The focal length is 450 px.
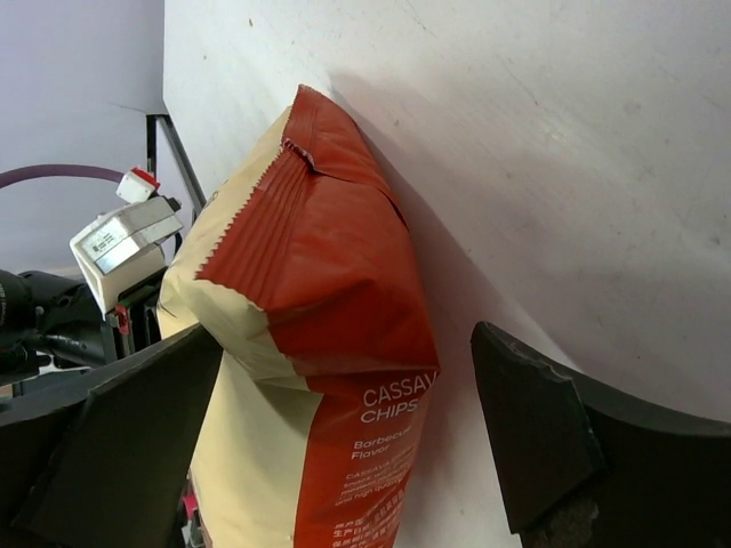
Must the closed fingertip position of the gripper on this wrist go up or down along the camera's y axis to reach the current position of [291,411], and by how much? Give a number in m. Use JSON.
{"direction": "down", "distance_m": 0.024}

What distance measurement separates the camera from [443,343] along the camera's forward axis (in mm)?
199

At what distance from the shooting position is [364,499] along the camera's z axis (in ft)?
0.524

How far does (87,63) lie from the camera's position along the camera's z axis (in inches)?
21.87

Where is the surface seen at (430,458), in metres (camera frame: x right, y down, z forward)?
(0.032, 0.088, 0.222)

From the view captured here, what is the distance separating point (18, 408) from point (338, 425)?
3.38 inches

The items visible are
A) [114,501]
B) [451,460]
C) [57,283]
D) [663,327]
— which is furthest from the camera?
[57,283]

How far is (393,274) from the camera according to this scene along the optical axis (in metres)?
0.144

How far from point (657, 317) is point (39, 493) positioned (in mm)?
144

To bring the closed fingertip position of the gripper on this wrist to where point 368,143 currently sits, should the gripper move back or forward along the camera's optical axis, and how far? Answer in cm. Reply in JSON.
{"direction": "forward", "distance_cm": 7.2}

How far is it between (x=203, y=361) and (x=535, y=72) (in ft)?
0.450

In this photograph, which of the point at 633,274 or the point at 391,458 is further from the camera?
the point at 391,458

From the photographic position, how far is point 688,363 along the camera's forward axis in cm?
11.8

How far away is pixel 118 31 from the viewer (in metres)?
0.544

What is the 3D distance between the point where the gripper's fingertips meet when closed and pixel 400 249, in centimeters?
3.5

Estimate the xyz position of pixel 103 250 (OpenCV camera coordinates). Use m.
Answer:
(-0.150, -0.017, 0.254)

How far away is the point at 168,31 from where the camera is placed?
515 millimetres

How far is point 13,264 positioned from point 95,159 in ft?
0.785

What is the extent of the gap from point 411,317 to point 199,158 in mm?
421

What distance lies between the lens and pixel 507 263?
0.533 ft

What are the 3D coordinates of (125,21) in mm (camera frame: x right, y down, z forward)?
(-294, -317, 539)

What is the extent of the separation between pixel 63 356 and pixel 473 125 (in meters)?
0.318

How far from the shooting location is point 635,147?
0.394ft

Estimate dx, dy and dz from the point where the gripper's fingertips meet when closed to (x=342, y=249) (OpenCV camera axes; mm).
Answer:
(-1, -26, -10)

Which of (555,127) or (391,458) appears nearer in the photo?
(555,127)

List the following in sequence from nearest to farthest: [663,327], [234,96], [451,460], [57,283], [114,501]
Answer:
[114,501] → [663,327] → [451,460] → [57,283] → [234,96]
